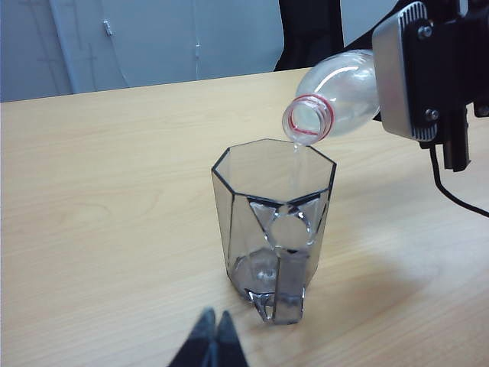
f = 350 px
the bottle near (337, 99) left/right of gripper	right
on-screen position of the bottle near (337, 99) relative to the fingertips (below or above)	above
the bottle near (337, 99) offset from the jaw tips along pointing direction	175 millimetres
